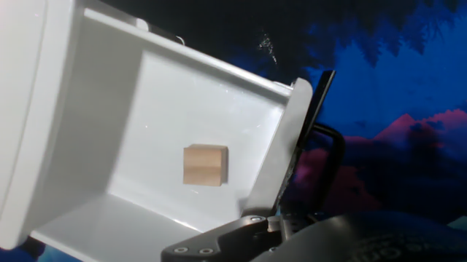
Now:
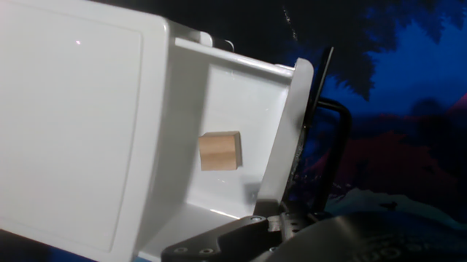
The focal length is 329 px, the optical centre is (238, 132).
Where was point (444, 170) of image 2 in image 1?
[369, 193]
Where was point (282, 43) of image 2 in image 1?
[228, 47]
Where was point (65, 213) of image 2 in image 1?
out of view
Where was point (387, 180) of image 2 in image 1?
[313, 195]
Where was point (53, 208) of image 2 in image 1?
out of view
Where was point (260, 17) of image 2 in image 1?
[209, 19]
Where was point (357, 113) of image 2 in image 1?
hidden
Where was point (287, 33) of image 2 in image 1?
[233, 38]
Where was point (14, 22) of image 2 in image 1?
out of view
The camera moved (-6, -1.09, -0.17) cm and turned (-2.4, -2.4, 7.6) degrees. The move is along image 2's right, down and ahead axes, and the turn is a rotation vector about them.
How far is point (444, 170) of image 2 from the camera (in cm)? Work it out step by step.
Same point in image 1: (369, 193)
Lens distortion: small
Corrected for the turn = (369, 193) rotated by (2.4, 2.4, -7.6) degrees = (391, 161)
Parallax in x = 391 − 444 = -53 px
Pixels from centre = 391 − 238 = 153 px
Depth = (focal length × move right − pixels from centre × move ahead) ÷ parallax = (329 × (-6) − 153 × (-0.17)) ÷ (-53) = (-1974 − (-26.01)) ÷ (-53) = -1947.99 ÷ (-53) = 36.8 cm
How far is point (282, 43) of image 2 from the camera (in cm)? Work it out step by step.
Same point in image 1: (228, 47)
Lens distortion: small
Corrected for the turn = (228, 47) rotated by (2.4, 2.4, -7.6) degrees = (230, 33)
Parallax in x = 230 − 282 = -52 px
Pixels from centre = 230 − 238 = -8 px
Depth = (focal length × move right − pixels from centre × move ahead) ÷ parallax = (329 × (-6) − (-8) × (-0.17)) ÷ (-52) = (-1974 − 1.36) ÷ (-52) = -1975.36 ÷ (-52) = 38.0 cm
